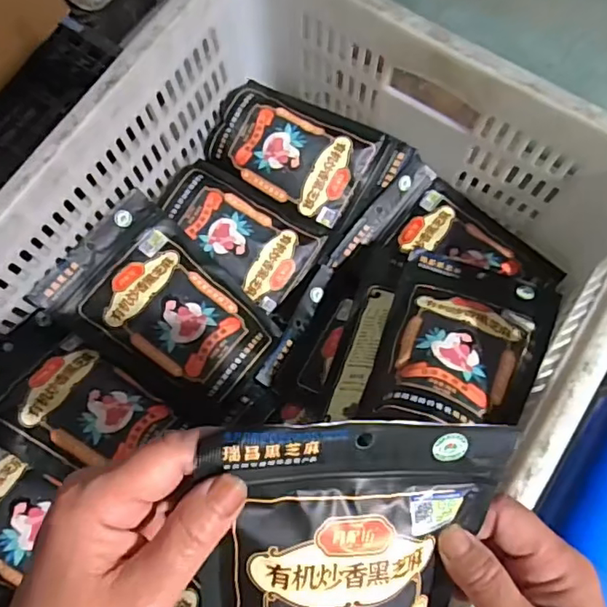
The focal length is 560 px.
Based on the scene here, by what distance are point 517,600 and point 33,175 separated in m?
0.41

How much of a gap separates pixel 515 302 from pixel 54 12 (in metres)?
1.27

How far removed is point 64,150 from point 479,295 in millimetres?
361

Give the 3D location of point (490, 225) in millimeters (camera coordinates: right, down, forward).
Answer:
(194, -80, 579)

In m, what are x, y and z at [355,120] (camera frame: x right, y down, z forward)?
(0.054, -0.191, 0.584)

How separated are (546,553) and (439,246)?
0.35 m

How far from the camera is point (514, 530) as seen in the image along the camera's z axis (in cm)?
25.6

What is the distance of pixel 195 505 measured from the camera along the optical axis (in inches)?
8.27

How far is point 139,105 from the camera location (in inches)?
18.59

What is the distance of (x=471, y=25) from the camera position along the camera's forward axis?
4.921 feet

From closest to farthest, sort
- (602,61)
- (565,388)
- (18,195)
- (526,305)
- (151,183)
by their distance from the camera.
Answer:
(565,388) < (18,195) < (526,305) < (151,183) < (602,61)

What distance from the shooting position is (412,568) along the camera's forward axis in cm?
25.1

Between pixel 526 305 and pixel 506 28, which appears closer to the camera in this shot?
pixel 526 305

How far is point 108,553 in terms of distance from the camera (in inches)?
8.16

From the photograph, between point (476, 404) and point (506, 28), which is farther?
point (506, 28)

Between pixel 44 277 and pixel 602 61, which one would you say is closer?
pixel 44 277

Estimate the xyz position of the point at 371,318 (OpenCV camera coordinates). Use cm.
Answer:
(6.1, 1.3, 50.5)

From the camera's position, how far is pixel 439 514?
0.820 feet

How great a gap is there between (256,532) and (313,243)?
38.4 cm

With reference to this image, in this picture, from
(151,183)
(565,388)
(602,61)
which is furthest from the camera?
(602,61)

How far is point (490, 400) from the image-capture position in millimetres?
406

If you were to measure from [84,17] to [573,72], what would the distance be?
46.48 inches

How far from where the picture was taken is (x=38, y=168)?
0.42 m
